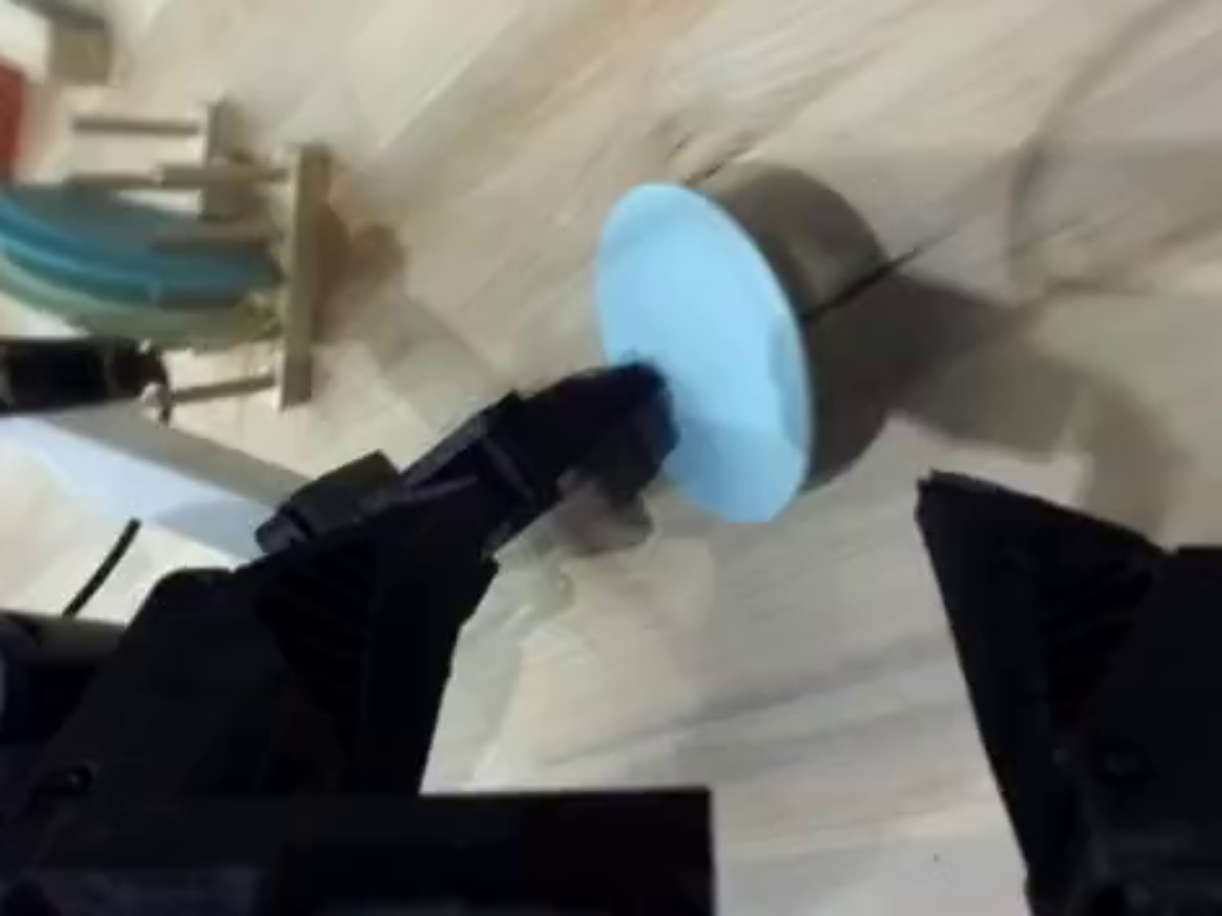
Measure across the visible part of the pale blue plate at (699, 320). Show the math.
Real span: about 11.3 cm
Opposite edges: (632, 193), (785, 508)
Span in the image = sqrt((785 - 632)^2 + (508 - 193)^2) = 350 px
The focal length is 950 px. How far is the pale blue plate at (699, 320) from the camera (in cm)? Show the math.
Depth = focal length * real span / span in the image = 950 * 11.3 / 350 = 30.7 cm
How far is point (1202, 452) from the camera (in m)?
0.260
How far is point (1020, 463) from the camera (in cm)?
28.7
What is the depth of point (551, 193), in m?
0.361
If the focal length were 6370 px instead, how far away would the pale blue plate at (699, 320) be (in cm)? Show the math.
Depth = focal length * real span / span in the image = 6370 * 11.3 / 350 = 205.7 cm
